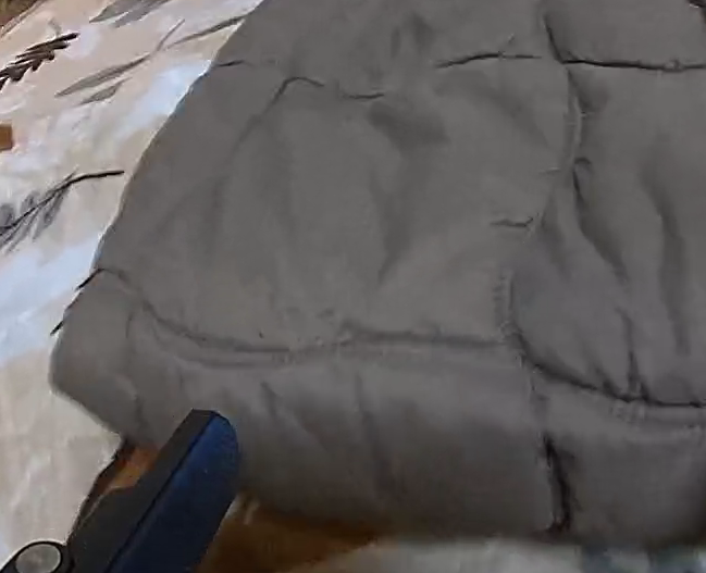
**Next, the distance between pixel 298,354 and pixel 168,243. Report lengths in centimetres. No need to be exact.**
about 5 centimetres

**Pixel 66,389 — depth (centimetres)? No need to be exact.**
about 17 centimetres

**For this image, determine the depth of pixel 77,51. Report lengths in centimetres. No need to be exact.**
about 54 centimetres

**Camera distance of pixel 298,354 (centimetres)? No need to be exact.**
about 14 centimetres

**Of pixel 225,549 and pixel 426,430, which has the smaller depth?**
pixel 426,430

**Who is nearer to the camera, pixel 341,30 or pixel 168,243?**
pixel 168,243

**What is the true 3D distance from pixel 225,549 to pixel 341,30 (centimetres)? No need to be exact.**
about 17 centimetres

